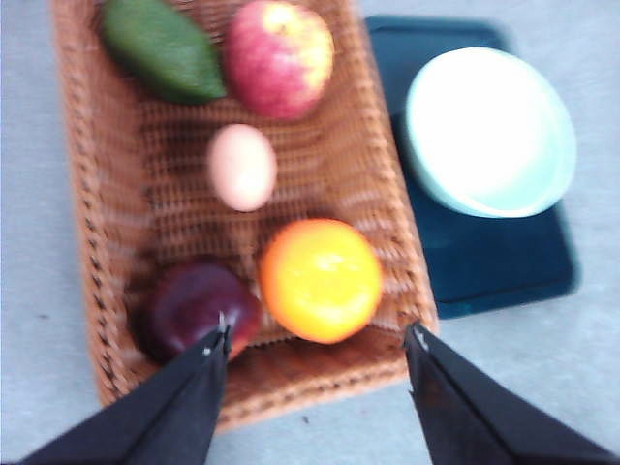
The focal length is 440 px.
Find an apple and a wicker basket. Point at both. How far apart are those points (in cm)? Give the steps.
Apple: at (278, 44), depth ≈ 27.6 cm
Wicker basket: at (149, 213), depth ≈ 29.7 cm
Gap across the image ≈ 13.7 cm
Depth gap = 29.7 − 27.6 = 2.1 cm
Straight-line distance = √(gap across the image² + depth gap²) = √(13.7² + 2.1²) = 13.9 cm
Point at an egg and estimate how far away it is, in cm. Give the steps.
Position in the image: (242, 165)
Edges: (241, 124), (241, 211)
Span in the image = 211 − 124 = 87 px
Real span ≈ 5.9 cm
Distance from the camera = focal length × real span ÷ span in the image = 440 × 5.9 ÷ 87 = 29.8 cm
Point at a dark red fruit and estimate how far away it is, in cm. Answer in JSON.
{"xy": [197, 290], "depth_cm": 24.0}
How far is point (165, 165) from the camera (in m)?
0.309
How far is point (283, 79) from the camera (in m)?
0.283
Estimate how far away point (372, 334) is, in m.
0.300
